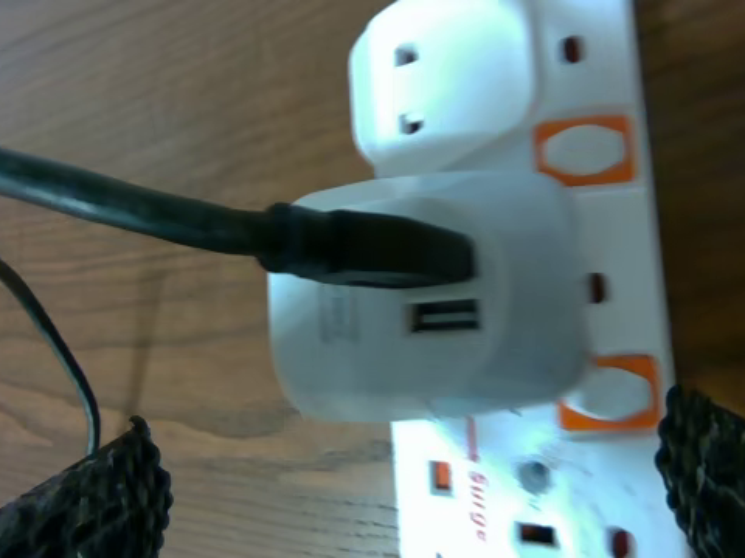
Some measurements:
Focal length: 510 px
<question>Need to align with the strip near <415, 496>: what's my horizontal and vertical correction?</question>
<answer>1 cm right / 3 cm down</answer>
<question>Need to align with the white adapter near <430, 316>: what's my horizontal and vertical correction?</question>
<answer>1 cm right / 3 cm up</answer>
<question>Report the distance the strip near <415, 496> lies ahead of the fingertips along the gripper's heading.</question>
<answer>2 cm</answer>
